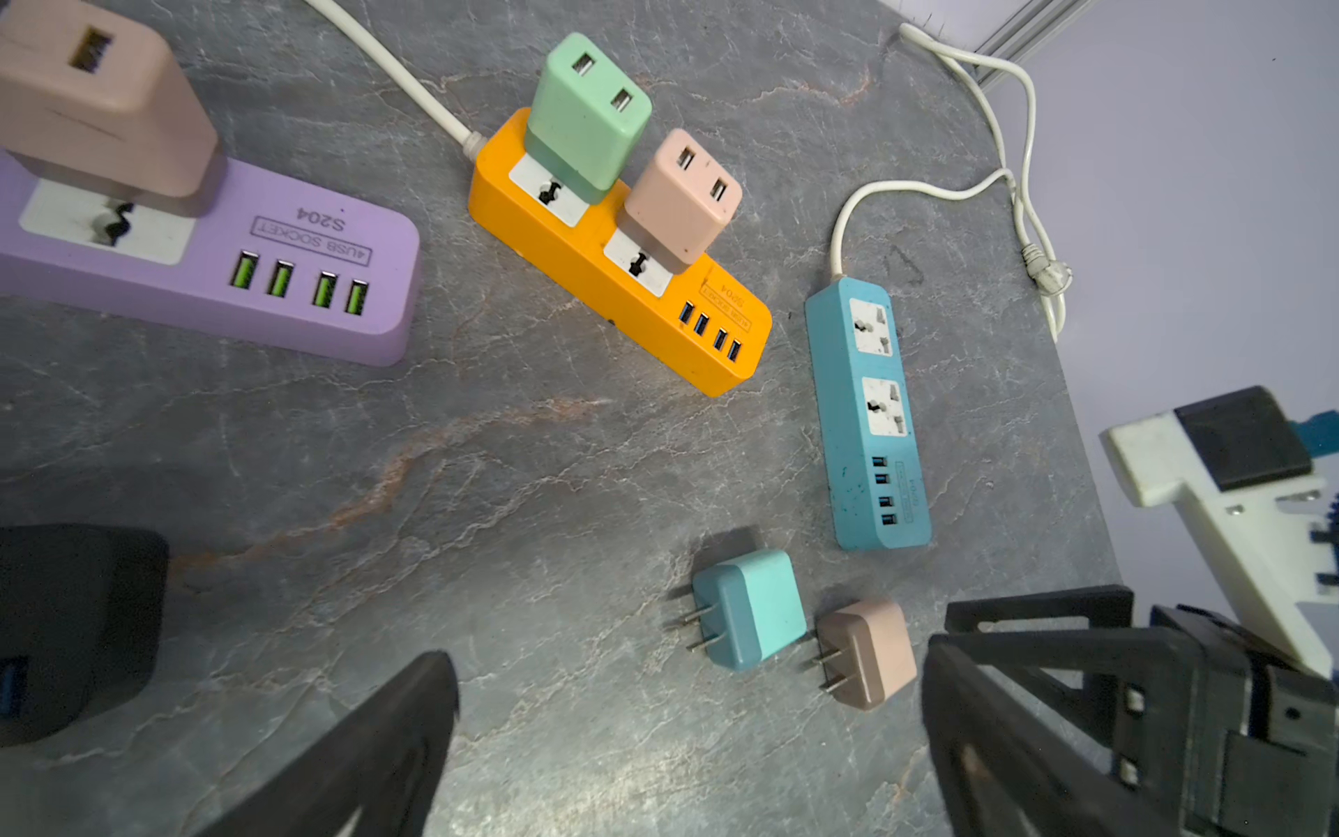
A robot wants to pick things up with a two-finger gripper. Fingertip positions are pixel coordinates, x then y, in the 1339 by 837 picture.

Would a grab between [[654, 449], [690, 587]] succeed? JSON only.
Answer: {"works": false, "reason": "finger_hits_object"}

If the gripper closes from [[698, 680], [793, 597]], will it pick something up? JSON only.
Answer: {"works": true}

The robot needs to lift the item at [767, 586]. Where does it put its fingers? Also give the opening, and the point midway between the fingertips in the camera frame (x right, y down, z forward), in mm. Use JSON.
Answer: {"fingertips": [[710, 538], [745, 679]], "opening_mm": 65, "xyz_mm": [25, 92, 235]}

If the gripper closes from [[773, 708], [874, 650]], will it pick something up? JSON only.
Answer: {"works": false, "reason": "finger_hits_object"}

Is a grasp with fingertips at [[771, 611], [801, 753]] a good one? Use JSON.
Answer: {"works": false, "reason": "misses"}

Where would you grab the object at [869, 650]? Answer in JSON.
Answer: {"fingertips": [[833, 586], [863, 714]]}

